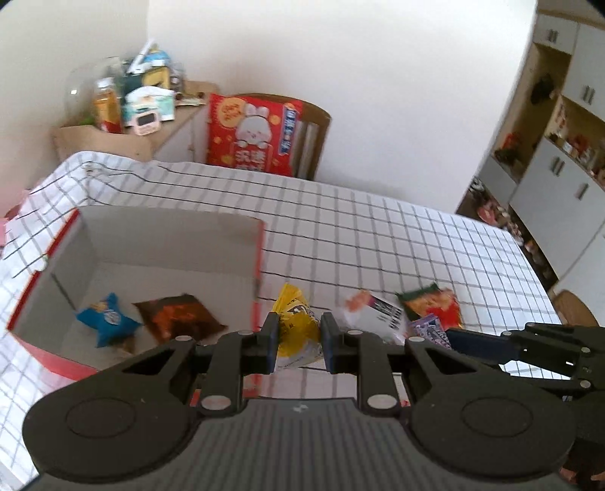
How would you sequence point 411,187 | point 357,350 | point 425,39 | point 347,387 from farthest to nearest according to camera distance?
1. point 411,187
2. point 425,39
3. point 347,387
4. point 357,350

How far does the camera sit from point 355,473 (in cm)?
3.9

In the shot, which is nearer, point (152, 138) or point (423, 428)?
point (423, 428)

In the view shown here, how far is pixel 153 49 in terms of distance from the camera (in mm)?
788

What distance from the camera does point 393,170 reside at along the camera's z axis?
1233mm

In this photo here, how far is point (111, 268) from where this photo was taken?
0.363 metres

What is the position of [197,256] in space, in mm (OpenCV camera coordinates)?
(-141, 7, 375)

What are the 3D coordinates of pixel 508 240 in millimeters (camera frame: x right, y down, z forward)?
(570, -31, 618)

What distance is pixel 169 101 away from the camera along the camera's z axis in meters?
0.673

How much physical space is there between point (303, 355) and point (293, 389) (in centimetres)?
20.1

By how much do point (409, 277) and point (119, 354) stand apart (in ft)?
1.496

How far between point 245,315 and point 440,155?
3.949 feet

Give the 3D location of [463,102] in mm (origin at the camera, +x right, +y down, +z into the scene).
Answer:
(714, -654, 957)

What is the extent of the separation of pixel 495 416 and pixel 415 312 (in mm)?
337

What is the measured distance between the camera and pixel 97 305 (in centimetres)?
27.9

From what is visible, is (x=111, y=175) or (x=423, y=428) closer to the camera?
(x=423, y=428)

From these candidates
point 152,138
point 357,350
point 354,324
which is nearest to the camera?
point 357,350

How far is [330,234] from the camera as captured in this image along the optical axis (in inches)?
19.88

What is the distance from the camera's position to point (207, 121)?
92.8cm

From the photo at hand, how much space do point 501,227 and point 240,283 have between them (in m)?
2.607

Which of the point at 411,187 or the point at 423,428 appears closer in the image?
the point at 423,428

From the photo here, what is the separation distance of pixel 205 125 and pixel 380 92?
2.287 feet

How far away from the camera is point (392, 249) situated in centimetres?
50.6
